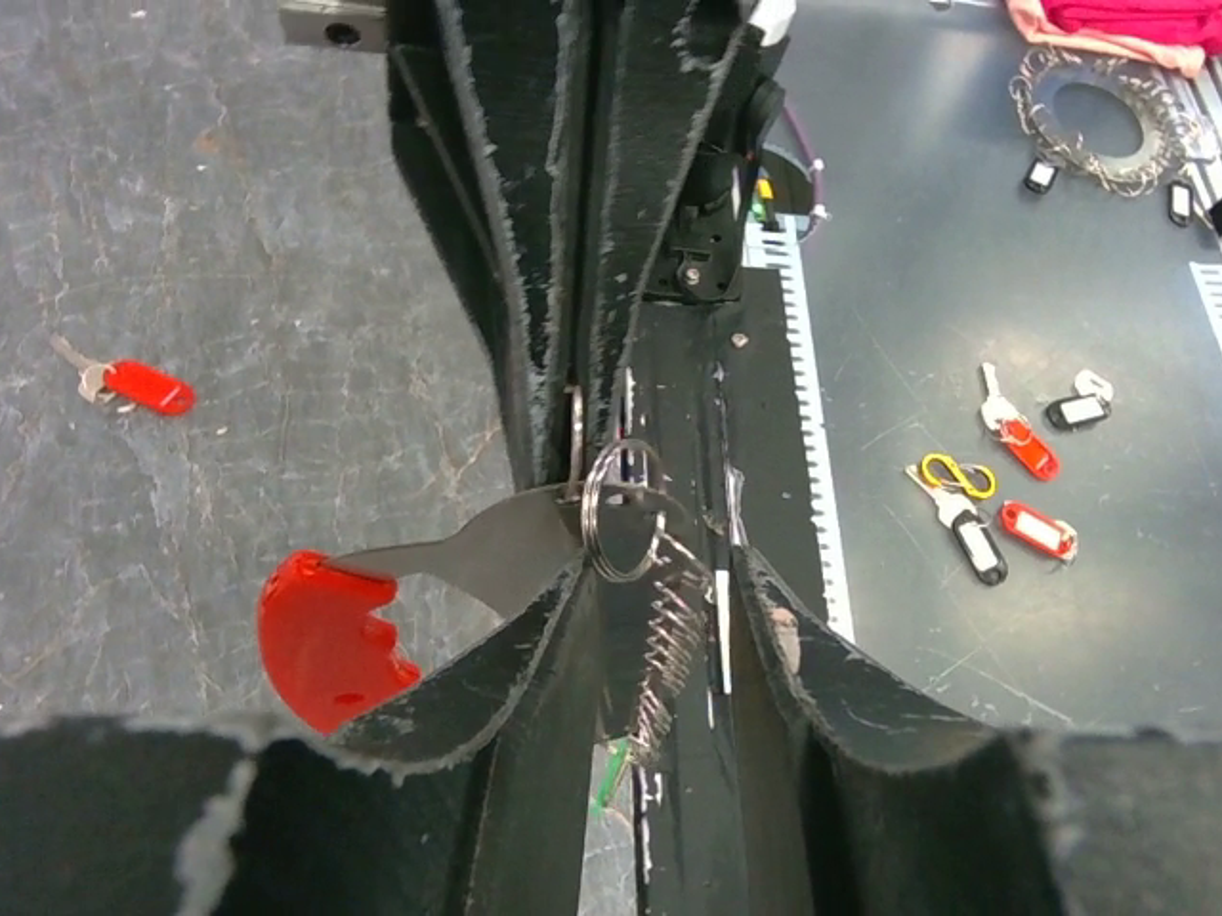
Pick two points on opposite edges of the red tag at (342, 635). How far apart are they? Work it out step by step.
True size ≈ 2.4 cm
Edges: (262, 656), (389, 623)
Size in the image = √((389 − 262)² + (656 − 623)²) = 131 px
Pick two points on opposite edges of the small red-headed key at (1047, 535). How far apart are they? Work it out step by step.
True size ≈ 5.3 cm
Edges: (999, 513), (1075, 548)
Size in the image = √((1075 − 999)² + (548 − 513)²) = 84 px
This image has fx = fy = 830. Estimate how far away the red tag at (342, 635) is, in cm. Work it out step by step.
Distance = focal length × true size ÷ size in the image = 830 × 2.4 ÷ 131 = 15.2 cm
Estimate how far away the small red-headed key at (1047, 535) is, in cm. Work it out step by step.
Distance = focal length × true size ÷ size in the image = 830 × 5.3 ÷ 84 = 52.4 cm
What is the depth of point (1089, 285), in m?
0.630
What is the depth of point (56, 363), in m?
0.453
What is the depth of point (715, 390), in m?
0.526
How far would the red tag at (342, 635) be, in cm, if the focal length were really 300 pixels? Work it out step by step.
Distance = focal length × true size ÷ size in the image = 300 × 2.4 ÷ 131 = 5.5 cm
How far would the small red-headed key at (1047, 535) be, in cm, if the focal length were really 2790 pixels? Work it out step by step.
Distance = focal length × true size ÷ size in the image = 2790 × 5.3 ÷ 84 = 176.0 cm
